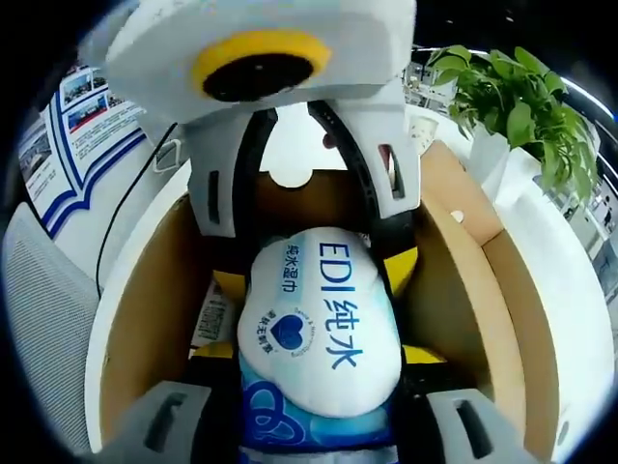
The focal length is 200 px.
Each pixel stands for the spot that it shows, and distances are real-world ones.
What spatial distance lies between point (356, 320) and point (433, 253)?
5.0 centimetres

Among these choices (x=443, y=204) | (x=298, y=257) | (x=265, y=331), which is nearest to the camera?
(x=265, y=331)

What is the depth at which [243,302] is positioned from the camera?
0.385 feet

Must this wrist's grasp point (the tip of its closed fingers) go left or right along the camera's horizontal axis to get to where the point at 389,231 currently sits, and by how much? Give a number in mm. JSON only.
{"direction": "right", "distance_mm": 23}

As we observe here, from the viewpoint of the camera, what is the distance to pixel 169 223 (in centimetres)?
10.0

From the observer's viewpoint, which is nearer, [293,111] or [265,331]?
[265,331]

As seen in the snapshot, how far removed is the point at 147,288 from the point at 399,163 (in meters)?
0.139

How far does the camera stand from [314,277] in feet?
0.339

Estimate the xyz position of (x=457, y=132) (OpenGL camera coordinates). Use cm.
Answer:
(61.0, 51.2, -63.9)

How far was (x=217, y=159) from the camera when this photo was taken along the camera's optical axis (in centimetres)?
7.6

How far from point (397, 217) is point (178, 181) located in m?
0.392

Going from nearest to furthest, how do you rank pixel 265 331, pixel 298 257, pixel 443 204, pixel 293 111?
pixel 265 331, pixel 298 257, pixel 443 204, pixel 293 111

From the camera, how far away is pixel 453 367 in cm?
6.3

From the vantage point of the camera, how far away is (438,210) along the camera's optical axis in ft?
0.388

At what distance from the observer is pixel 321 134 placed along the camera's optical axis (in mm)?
426

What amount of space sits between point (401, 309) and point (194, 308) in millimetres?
142

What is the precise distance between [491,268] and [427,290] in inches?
5.74

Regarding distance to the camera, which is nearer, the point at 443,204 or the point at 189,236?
the point at 189,236

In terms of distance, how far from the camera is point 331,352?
0.247 feet

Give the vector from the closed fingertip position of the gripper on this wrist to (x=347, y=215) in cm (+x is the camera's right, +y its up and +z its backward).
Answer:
(0.8, 7.9, -1.2)

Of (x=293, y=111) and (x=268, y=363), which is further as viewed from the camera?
(x=293, y=111)

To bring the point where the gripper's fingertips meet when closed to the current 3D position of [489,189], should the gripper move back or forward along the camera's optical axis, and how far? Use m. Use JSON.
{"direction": "forward", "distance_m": 0.145}

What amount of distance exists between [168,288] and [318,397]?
0.103m

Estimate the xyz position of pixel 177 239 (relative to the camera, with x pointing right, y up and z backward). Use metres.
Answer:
(-0.091, 0.006, -0.108)

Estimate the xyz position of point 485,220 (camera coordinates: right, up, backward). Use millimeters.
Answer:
(168, 28, -155)

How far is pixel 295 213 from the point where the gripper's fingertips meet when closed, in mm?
85

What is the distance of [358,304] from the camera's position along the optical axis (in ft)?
0.308
